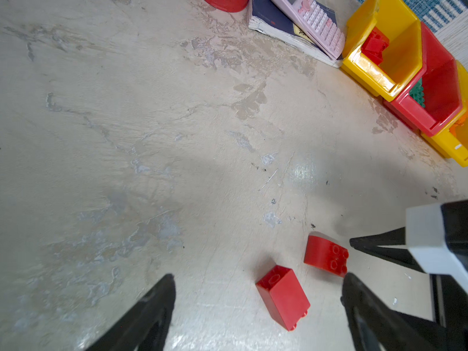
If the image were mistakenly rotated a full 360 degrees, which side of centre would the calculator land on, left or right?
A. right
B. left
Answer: A
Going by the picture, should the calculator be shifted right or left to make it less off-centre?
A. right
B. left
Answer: B
